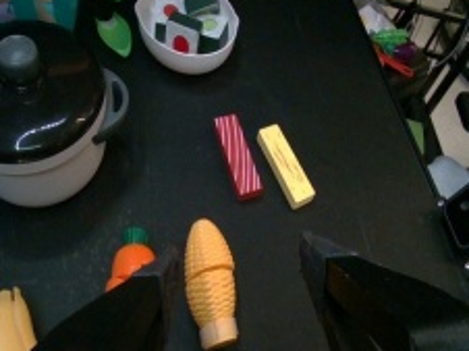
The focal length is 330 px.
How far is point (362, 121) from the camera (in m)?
0.405
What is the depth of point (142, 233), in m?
0.250
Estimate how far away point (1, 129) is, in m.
0.215
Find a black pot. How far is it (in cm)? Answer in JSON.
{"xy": [30, 113], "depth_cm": 22.4}
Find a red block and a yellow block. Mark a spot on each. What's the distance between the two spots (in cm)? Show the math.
Red block: pixel (239, 154), depth ~ 32.3 cm
Yellow block: pixel (285, 165), depth ~ 33.2 cm
Offset across the image ~ 4.7 cm
Depth offset = 33.2 - 32.3 = 0.9 cm
Straight-line distance = sqrt(offset across the image**2 + depth offset**2) = sqrt(4.7**2 + 0.9**2) = 4.8 cm
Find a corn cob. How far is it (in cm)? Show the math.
Pixel: (212, 279)
Edges: (185, 285), (235, 283)
Apparent size = sqrt((235 - 185)**2 + (285 - 283)**2) = 50 px
Physical size ~ 3.7 cm
Distance from the camera = focal length * physical size / apparent size = 330 * 3.7 / 50 = 24.4 cm
